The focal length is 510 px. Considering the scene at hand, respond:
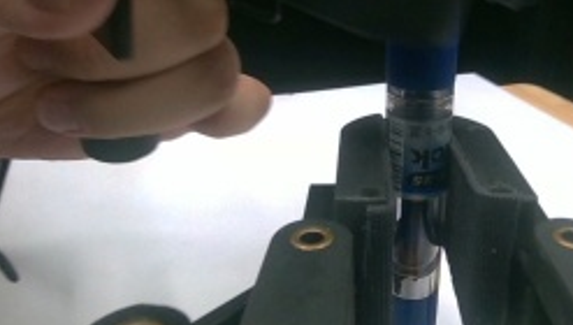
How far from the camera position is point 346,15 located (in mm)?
67

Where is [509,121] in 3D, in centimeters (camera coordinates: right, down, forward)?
(22.7, -4.1, 48.7)

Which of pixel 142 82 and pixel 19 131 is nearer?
pixel 142 82

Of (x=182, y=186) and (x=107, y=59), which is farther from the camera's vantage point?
(x=182, y=186)

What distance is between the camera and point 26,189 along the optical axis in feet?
1.257

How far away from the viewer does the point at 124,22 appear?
12.2 centimetres

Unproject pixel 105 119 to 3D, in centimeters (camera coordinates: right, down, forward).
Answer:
(-5.0, -1.2, 15.0)

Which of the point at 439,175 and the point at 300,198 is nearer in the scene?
the point at 439,175

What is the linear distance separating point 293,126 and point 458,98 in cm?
19.7

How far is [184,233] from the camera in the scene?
0.337 metres

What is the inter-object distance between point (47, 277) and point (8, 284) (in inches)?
0.74

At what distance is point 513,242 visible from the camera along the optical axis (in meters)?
0.065

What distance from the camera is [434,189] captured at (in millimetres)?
81

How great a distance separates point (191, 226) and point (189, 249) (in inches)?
0.92

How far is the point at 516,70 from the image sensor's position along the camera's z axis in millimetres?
1341

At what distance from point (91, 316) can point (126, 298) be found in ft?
0.060

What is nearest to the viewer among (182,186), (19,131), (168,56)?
(168,56)

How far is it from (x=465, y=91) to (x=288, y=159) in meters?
0.257

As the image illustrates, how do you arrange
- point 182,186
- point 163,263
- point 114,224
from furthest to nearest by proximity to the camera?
point 182,186 → point 114,224 → point 163,263

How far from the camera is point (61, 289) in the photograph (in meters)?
0.296

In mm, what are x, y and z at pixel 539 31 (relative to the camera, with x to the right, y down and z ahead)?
(700, -362, 1293)

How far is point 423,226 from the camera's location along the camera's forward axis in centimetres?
8.3

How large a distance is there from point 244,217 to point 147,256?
0.216 feet
